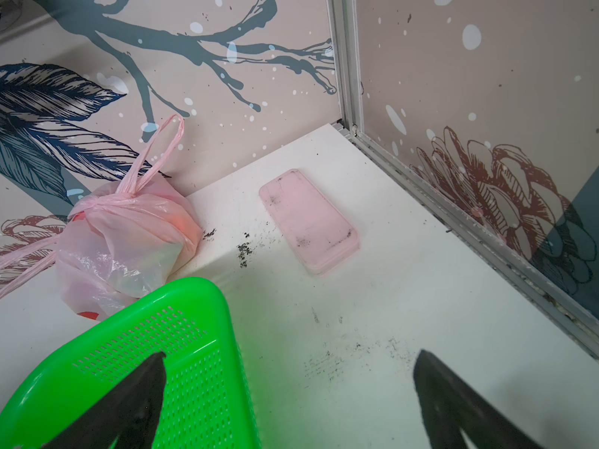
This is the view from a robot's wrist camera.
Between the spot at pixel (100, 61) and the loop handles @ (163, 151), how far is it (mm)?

My estimate is 161 millimeters.

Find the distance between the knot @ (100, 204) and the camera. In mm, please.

Roughly 380 millimeters.

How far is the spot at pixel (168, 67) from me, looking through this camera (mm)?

Looks like 424 millimeters.

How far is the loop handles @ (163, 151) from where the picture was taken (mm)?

Around 504 millimeters.

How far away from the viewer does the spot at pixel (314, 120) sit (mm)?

589 millimeters, roughly.

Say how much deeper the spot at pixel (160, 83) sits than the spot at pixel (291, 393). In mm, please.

Roughly 147 millimeters.

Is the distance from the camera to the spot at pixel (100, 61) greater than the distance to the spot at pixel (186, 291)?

Yes

